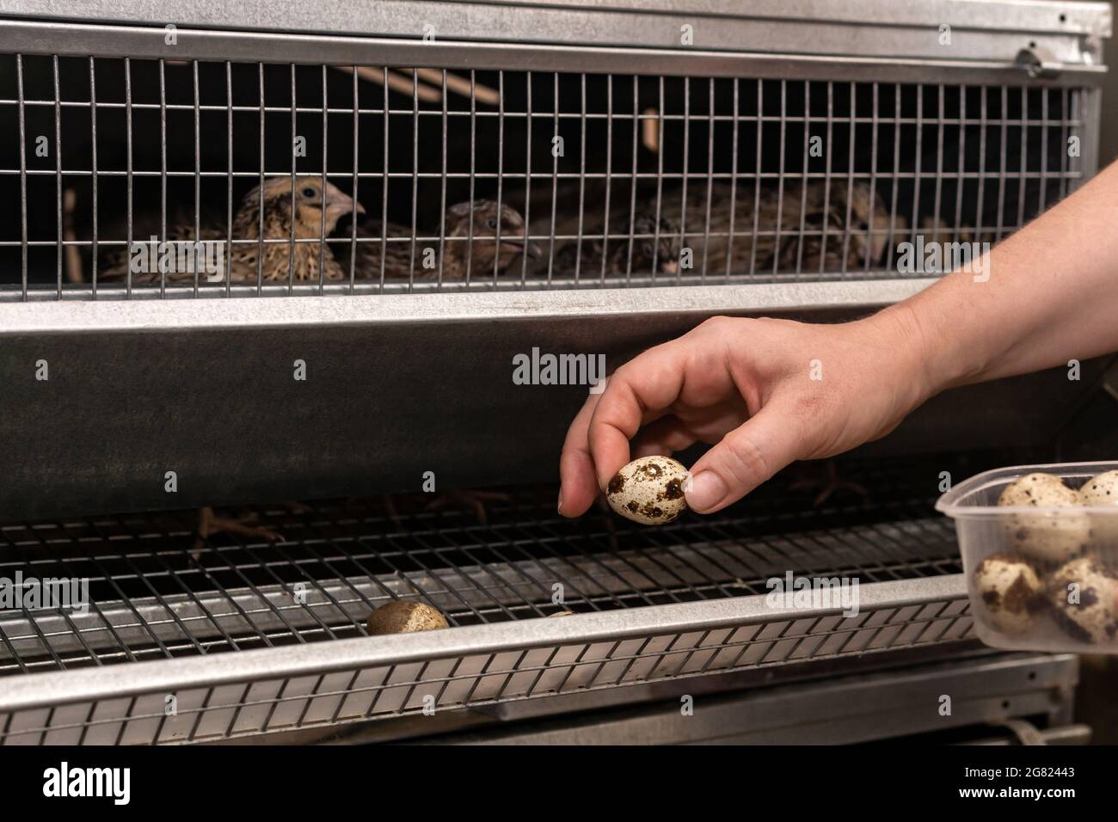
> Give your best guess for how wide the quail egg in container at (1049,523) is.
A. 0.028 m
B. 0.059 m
A. 0.028 m
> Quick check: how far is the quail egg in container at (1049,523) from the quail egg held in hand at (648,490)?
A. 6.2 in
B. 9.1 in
A. 6.2 in
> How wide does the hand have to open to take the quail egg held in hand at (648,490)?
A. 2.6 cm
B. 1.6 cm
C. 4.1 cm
A. 2.6 cm
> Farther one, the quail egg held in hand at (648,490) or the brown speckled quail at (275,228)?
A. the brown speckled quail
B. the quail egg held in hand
A. the brown speckled quail
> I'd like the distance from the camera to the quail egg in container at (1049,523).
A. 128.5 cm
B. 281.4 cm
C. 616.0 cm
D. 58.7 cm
D. 58.7 cm
